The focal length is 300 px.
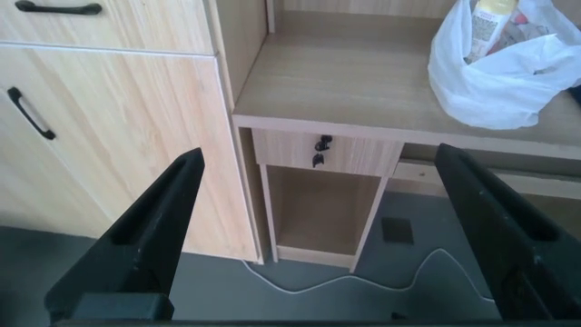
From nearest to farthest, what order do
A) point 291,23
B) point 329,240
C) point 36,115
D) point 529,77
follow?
point 529,77
point 36,115
point 291,23
point 329,240

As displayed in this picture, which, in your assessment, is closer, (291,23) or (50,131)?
(50,131)

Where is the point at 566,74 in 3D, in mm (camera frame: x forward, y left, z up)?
(407, -382, 136)

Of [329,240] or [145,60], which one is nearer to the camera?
[145,60]

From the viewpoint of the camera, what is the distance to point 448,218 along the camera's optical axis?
1.08 m

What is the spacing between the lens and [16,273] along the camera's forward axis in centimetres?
96.7

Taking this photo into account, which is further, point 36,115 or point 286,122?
point 36,115

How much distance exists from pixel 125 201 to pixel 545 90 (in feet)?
2.86

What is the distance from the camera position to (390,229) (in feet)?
3.46

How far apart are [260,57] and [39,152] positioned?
0.53m

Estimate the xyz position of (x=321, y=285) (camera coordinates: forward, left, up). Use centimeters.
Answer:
(94.5, -10.4, -36.2)

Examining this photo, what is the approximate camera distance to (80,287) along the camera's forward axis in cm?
6.9

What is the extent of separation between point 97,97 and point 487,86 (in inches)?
24.65

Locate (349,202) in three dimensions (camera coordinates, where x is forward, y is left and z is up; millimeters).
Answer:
(993, -200, -102)

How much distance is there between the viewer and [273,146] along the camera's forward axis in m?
0.56

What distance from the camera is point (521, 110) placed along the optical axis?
1.488 ft

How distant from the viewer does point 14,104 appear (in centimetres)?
54.7

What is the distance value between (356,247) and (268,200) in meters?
0.33

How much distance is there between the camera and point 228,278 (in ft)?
3.15

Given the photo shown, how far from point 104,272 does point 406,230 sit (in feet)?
3.60

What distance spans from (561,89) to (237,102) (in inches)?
19.55

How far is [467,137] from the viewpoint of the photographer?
18.52 inches

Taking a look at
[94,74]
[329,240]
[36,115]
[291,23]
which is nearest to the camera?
[94,74]
